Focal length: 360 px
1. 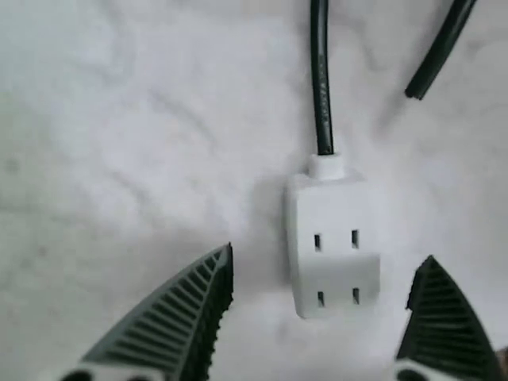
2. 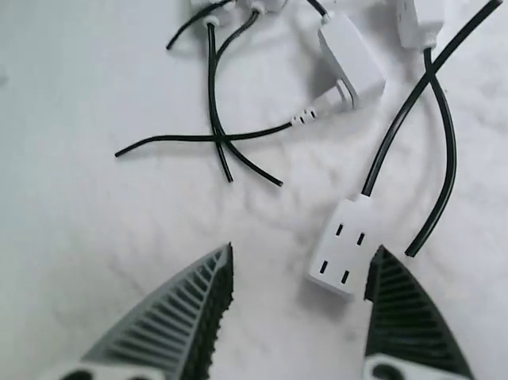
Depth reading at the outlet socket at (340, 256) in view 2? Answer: Close to 19.7 cm.
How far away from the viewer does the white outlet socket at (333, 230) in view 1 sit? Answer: I'd estimate 11.8 cm.
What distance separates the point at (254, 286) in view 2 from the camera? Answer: It's about 21.4 cm away.
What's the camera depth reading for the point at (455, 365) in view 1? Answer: Roughly 8.1 cm.
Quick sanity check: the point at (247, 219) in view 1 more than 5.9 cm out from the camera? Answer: yes
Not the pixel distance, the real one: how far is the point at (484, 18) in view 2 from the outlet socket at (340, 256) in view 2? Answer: Just about 16.0 cm.
